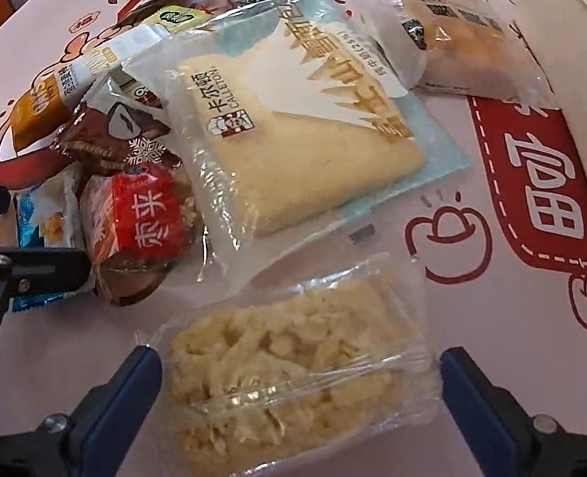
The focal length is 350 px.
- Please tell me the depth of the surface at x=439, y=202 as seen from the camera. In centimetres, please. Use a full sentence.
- From where the picture was taken, the surface at x=439, y=202 is about 15.5 centimetres away.
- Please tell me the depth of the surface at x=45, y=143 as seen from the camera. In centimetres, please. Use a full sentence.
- From where the picture was taken, the surface at x=45, y=143 is about 18.6 centimetres away.
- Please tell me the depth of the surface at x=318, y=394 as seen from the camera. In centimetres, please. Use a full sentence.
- From where the picture was taken, the surface at x=318, y=394 is about 9.8 centimetres away.
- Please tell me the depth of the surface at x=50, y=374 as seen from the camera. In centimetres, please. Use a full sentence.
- From where the picture was taken, the surface at x=50, y=374 is about 12.5 centimetres away.
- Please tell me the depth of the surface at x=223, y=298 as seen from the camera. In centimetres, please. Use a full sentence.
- From where the picture was taken, the surface at x=223, y=298 is about 13.6 centimetres away.
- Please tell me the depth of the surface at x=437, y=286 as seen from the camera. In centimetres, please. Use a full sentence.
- From where the picture was taken, the surface at x=437, y=286 is about 13.8 centimetres away.
